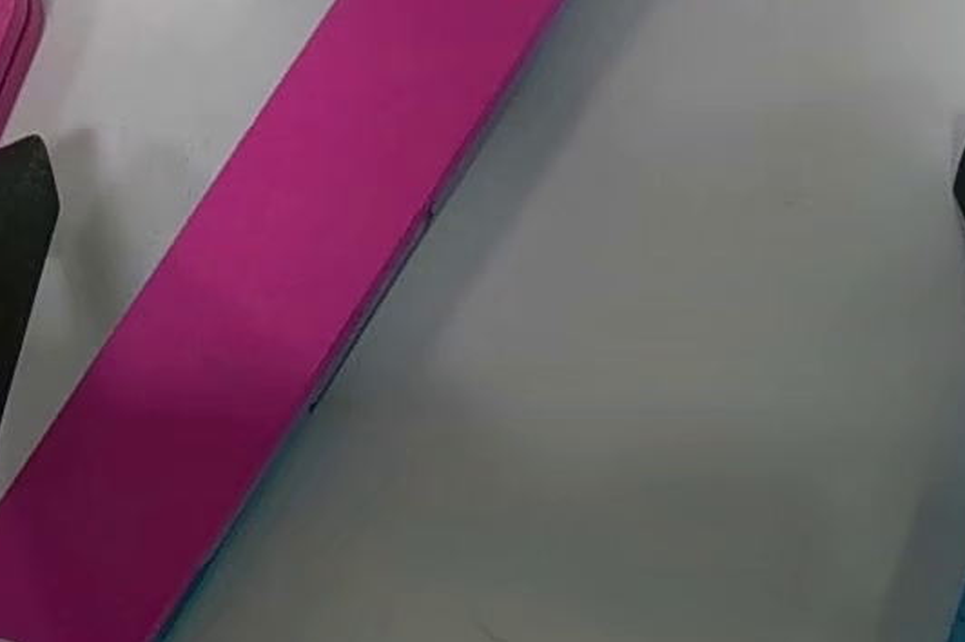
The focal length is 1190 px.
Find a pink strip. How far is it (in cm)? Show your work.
Position in the image: (336, 218)
Edge pixels: (213, 183), (382, 296)
Span in pixels = sqrt((382 - 213)^2 + (296 - 183)^2) = 203 px
Physical span: about 2.1 cm
Distance from the camera = focal length * physical span / span in pixels = 1190 * 2.1 / 203 = 12.3 cm
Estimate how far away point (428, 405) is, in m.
0.128
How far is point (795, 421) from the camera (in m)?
0.125
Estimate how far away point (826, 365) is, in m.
0.126
